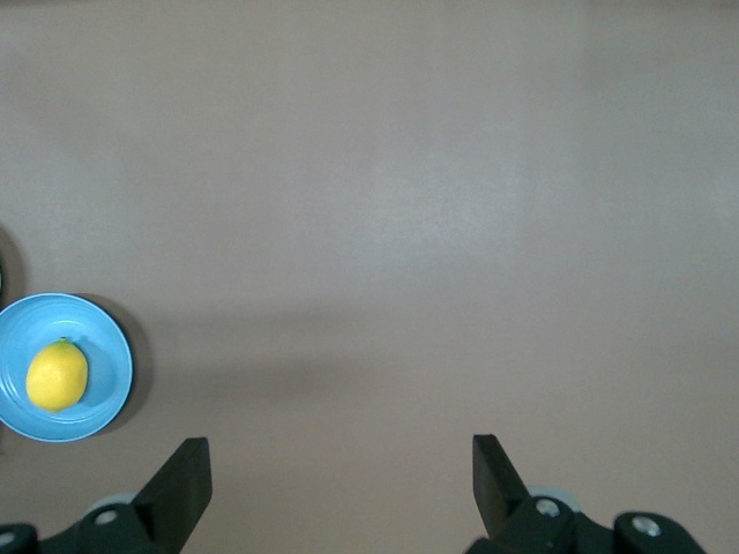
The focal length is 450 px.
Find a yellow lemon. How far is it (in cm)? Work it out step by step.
Location: (58, 376)
Edges: (36, 356), (79, 399)
Size in pixels = sqrt((79 - 36)^2 + (399 - 356)^2) = 61 px
Actual size ≈ 7.4 cm
Depth = focal length * actual size / size in pixels = 450 * 7.4 / 61 = 54.6 cm
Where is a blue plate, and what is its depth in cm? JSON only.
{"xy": [107, 352], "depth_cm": 59.4}
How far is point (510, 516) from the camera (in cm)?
10.9
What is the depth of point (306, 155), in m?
0.596
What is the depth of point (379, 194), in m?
0.601
